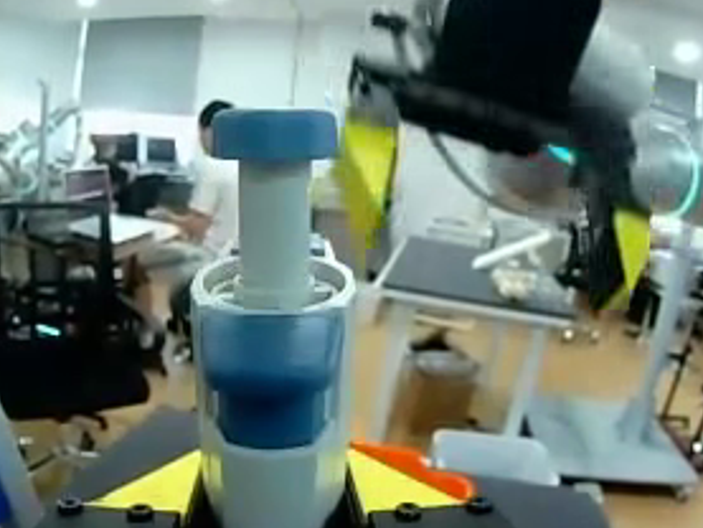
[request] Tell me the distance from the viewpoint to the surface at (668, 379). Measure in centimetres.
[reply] 330.0cm.
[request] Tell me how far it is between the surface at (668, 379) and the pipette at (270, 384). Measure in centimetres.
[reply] The distance is about 404.3cm.
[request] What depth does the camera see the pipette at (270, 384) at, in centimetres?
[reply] The camera is 6.8cm from the pipette at (270, 384).
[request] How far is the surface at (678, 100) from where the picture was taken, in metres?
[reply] Looks like 4.769m.
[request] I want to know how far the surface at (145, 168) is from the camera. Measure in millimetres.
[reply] That's 5298mm.
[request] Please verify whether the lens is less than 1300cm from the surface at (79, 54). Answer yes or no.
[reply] Yes
